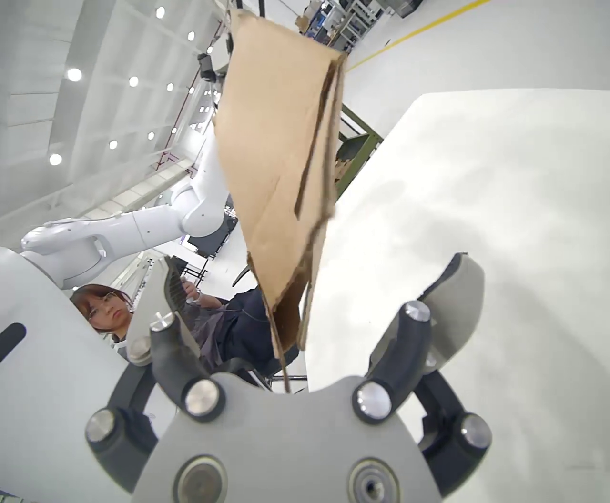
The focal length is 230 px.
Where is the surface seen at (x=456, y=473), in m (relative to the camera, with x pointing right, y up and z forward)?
(0.042, -0.060, 0.052)

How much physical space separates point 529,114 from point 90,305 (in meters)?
1.244

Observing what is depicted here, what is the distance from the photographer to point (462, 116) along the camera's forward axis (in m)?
0.390

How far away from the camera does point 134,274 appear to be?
5.097m

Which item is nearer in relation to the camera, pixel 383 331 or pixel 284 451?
pixel 284 451

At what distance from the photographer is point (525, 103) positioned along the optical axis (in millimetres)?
287

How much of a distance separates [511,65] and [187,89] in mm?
7642

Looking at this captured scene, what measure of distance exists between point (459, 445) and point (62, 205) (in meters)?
6.562

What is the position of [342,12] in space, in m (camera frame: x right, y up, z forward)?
(0.845, 4.186, 3.824)

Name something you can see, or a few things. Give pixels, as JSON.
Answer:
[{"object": "carton", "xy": [276, 157]}]

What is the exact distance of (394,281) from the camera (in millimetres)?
366

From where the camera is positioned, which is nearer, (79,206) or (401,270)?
(401,270)

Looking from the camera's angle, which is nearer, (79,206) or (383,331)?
(383,331)

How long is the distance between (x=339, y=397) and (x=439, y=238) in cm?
33.9

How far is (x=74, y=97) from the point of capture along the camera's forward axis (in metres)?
3.606

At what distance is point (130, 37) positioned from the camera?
3931 millimetres

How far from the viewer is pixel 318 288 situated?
1.826ft

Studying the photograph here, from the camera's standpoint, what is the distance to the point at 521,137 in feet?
0.903
